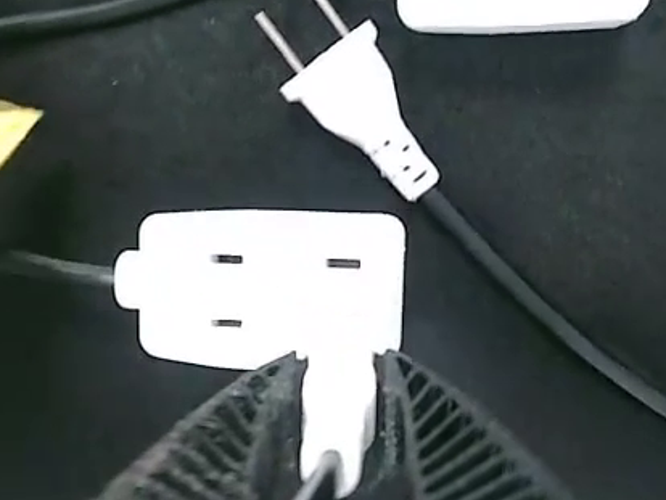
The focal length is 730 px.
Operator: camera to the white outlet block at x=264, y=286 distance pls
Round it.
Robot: Approximately 0.16 m.
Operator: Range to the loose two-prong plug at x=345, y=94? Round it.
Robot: 0.16 m, roughly.
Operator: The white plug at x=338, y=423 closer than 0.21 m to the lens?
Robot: Yes
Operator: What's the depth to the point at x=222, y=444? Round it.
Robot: The camera is 0.11 m from the point at x=222, y=444.
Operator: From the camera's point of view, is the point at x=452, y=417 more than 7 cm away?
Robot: Yes
